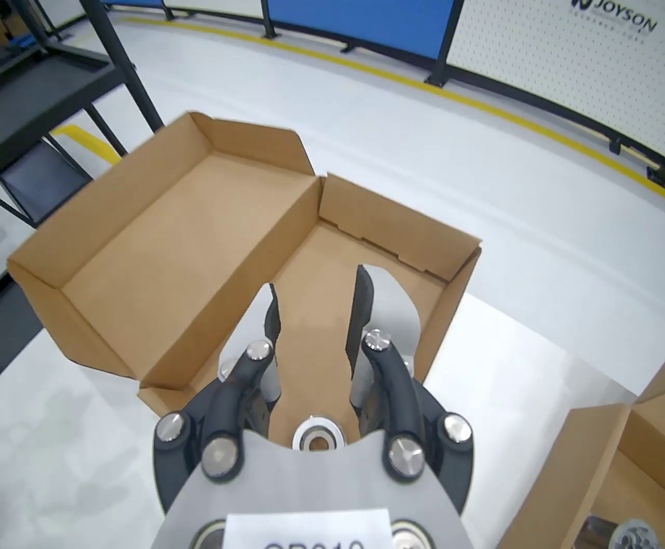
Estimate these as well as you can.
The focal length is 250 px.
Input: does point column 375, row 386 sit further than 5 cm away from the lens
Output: yes
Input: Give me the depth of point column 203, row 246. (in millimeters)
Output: About 288 mm from the camera.
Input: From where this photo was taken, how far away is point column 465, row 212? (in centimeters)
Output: The camera is 96 cm from point column 465, row 212.
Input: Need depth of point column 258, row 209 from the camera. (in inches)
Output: Maybe 12 in.
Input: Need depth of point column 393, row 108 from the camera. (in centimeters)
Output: 125 cm.
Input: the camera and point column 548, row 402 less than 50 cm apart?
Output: yes
